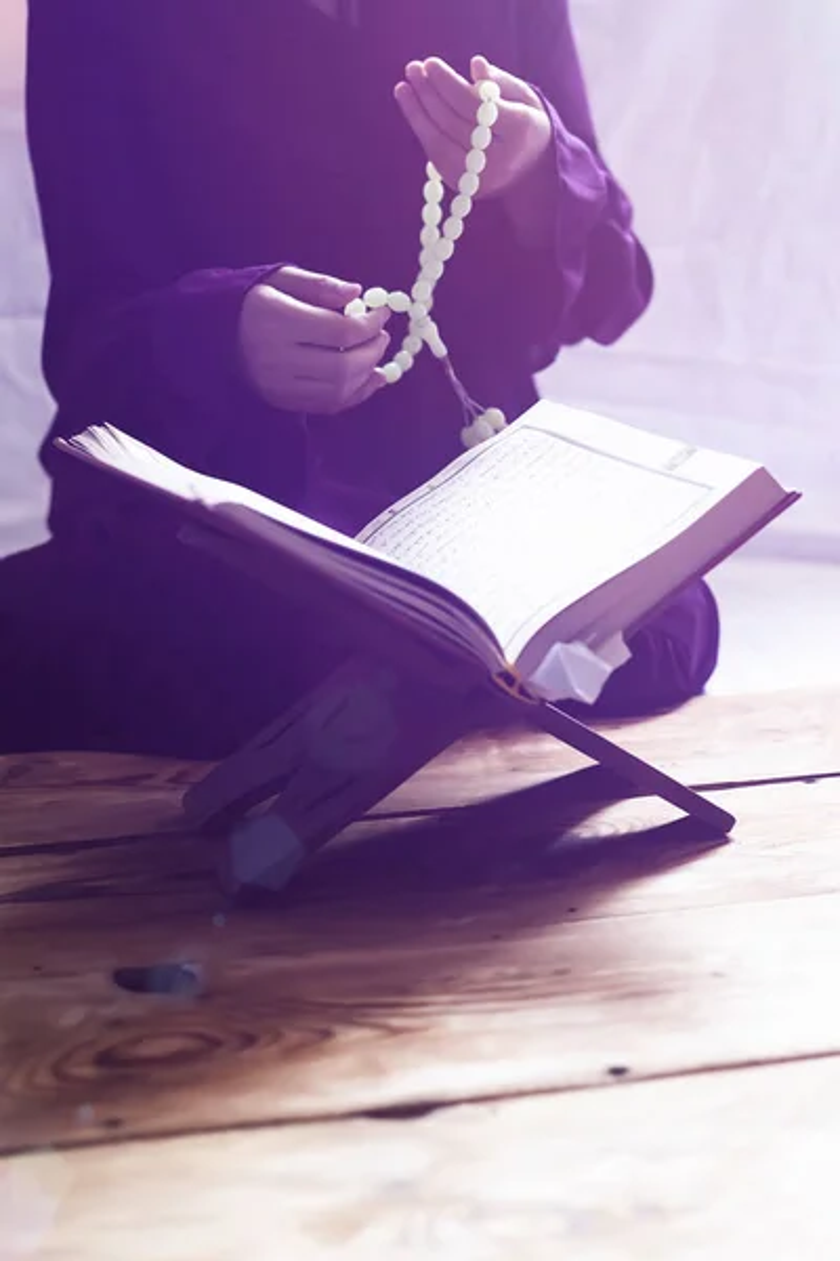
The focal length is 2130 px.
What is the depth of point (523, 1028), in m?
0.84
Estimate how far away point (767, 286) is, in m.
1.45
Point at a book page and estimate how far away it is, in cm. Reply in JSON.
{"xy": [549, 513], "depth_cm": 97.2}
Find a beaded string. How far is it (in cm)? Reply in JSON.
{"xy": [433, 274], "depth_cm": 109.7}
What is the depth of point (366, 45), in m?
1.18
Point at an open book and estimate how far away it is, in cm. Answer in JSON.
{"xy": [507, 541], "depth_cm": 96.3}
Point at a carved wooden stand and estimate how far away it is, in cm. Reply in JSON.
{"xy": [366, 734], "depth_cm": 93.6}
